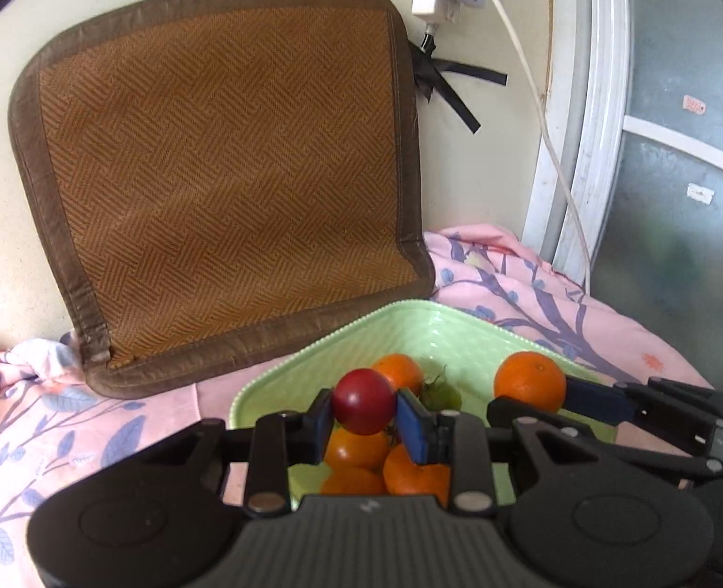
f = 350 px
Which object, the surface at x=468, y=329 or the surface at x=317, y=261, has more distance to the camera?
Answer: That would be the surface at x=317, y=261.
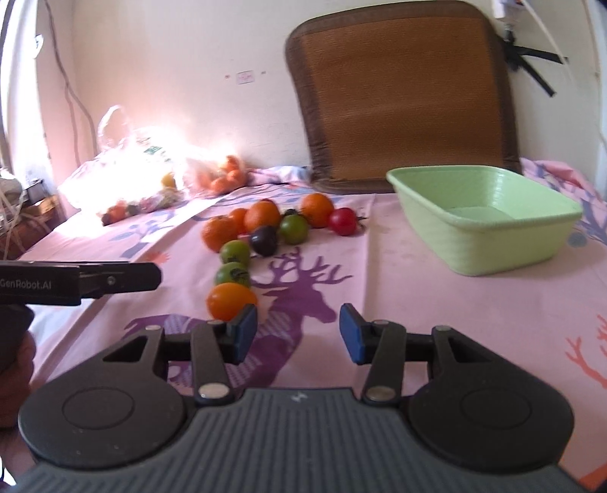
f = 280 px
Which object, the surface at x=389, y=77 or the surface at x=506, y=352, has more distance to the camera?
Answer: That would be the surface at x=389, y=77.
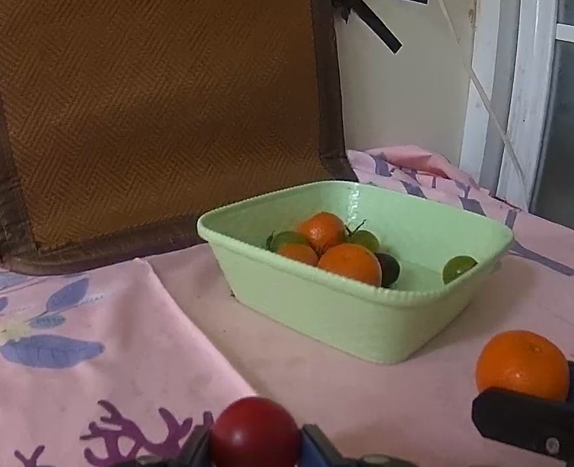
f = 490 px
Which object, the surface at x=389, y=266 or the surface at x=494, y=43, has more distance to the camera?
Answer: That would be the surface at x=494, y=43.
